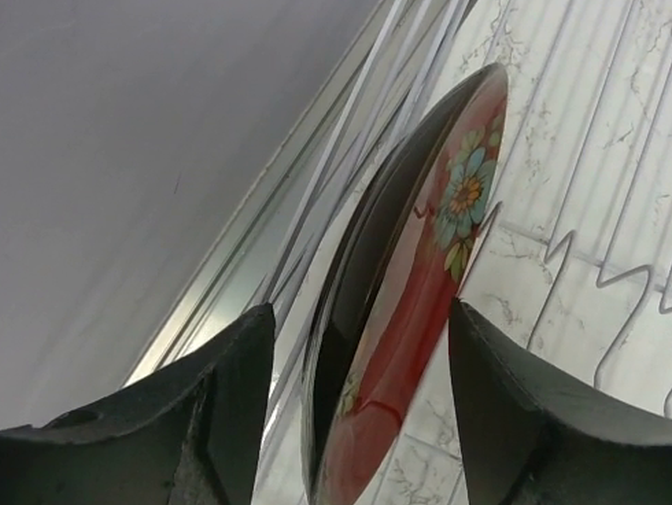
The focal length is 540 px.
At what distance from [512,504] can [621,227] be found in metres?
0.23

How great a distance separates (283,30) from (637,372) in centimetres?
23.6

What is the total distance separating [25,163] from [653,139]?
292mm

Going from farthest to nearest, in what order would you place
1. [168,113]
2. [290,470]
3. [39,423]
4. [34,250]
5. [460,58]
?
[460,58] > [290,470] > [39,423] > [168,113] > [34,250]

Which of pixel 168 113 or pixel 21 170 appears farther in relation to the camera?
pixel 168 113

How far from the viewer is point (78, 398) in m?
0.25

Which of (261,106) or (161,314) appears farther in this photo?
(161,314)

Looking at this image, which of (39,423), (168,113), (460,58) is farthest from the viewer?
(460,58)

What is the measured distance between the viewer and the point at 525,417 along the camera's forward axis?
2.99 inches

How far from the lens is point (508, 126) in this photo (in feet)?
0.93

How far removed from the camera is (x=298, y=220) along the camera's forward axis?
0.951 ft

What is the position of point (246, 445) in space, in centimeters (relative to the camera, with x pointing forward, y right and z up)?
(11.7, -1.9, -4.2)

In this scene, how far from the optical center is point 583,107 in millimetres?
285

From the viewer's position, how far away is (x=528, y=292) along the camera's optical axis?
0.27 meters

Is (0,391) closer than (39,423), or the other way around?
(0,391)

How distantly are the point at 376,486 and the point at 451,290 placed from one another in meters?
0.10

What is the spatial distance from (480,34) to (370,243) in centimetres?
21.9

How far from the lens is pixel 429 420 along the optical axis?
0.850 ft

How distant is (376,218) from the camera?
0.403 ft

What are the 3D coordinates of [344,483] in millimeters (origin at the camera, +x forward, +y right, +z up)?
(169, 3, -73)

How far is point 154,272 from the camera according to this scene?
0.825 feet

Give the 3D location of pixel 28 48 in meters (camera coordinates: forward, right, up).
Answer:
(0.118, -0.066, 0.044)
